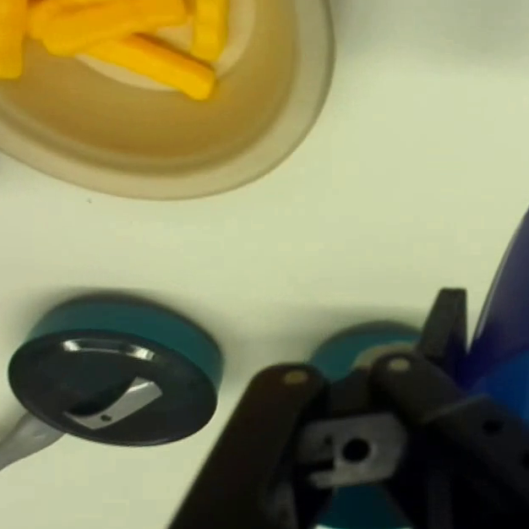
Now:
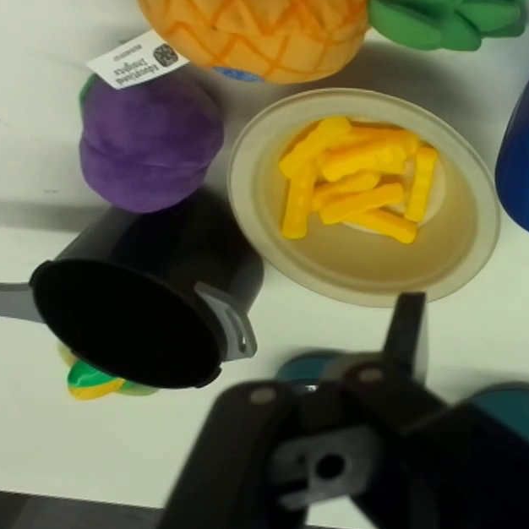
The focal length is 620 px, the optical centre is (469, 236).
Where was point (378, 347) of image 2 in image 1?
[179, 281]
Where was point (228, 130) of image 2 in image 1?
out of view
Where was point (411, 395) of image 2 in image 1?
on the gripper
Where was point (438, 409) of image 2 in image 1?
on the gripper
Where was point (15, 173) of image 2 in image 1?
out of view
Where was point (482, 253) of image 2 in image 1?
[311, 106]
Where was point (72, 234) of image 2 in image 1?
out of view
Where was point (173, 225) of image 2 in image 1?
out of view
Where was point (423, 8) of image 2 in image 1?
out of view
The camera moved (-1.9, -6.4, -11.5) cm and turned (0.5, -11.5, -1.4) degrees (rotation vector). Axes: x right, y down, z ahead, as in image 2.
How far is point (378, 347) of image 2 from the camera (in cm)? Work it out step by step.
Match in image 1: (179, 281)
Lens distortion: small
With the camera's turn undone = (179, 281) rotated by (-0.5, 11.5, 1.4) degrees = (318, 278)
Shift in y = 278 - 347 = -69 px
Pixels from centre = 278 - 236 = 42 px
Depth = (focal length * move down - pixels from centre * move ahead) / shift = (620 * (-6.4) - 42 * (-11.5)) / (-69) = (-3968 - (-483)) / (-69) = -3485 / (-69) = 50.5 cm
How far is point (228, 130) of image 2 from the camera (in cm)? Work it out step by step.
Match in image 1: out of view, so can't triangulate
Depth by eye ≈ 37.0 cm
